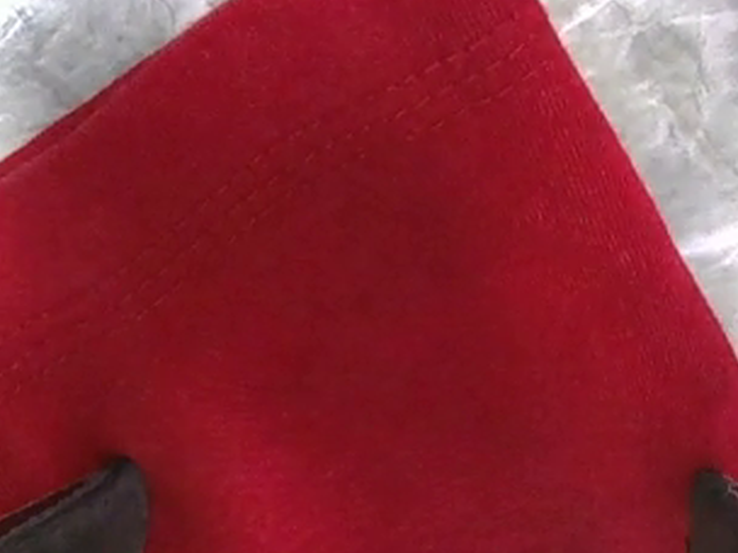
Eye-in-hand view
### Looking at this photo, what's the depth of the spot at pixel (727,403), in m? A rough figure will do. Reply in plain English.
Somewhere near 0.15 m.

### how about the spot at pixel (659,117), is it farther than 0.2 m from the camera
no

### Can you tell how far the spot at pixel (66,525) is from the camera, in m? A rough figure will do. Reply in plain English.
0.12 m, roughly.

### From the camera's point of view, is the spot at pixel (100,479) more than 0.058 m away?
yes

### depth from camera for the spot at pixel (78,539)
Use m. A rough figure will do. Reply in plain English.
Roughly 0.13 m from the viewpoint.

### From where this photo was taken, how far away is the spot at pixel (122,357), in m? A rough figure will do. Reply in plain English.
0.14 m or so.

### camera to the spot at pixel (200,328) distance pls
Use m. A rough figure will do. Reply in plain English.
The spot at pixel (200,328) sits about 0.14 m away.

